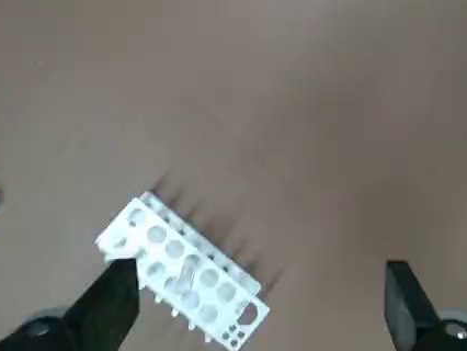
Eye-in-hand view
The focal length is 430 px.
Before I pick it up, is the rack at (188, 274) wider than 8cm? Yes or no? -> yes
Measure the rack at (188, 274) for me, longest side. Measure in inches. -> I'd guess 8.8in.
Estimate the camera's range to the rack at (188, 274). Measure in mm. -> Roughly 526mm.
